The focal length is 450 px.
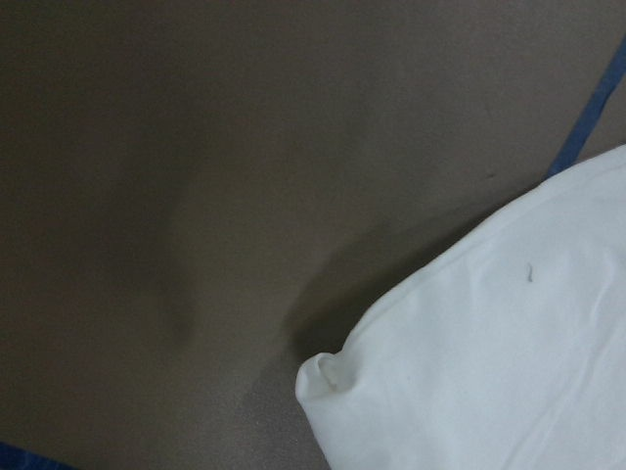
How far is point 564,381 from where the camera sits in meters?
0.216

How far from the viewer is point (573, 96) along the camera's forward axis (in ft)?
0.663

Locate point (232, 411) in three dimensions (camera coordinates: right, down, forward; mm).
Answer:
(-34, 72, 189)

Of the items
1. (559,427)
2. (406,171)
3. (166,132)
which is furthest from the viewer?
(559,427)

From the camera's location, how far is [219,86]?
0.171 metres

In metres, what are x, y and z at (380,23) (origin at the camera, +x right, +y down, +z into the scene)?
(0.027, -0.085, 0.181)

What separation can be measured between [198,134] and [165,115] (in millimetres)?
13

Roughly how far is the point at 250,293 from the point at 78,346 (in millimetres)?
68

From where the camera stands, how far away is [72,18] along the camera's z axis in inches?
6.22

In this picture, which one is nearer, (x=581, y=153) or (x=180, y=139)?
(x=180, y=139)

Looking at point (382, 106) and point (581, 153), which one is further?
point (581, 153)

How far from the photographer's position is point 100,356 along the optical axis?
0.175 metres

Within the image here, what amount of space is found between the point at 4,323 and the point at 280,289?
4.04 inches

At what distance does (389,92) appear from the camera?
18.5 centimetres

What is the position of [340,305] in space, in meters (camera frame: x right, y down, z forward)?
(0.012, 0.029, 0.192)

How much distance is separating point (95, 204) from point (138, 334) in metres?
0.052

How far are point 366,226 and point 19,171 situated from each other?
13.1 centimetres

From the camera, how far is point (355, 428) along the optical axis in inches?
6.76

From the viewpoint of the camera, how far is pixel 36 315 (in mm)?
168

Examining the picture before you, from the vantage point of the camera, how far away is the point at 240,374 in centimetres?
18.8

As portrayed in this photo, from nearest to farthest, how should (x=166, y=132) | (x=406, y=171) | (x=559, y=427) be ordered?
(x=166, y=132) < (x=406, y=171) < (x=559, y=427)

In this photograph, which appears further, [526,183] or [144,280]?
[526,183]

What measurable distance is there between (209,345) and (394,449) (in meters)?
0.083
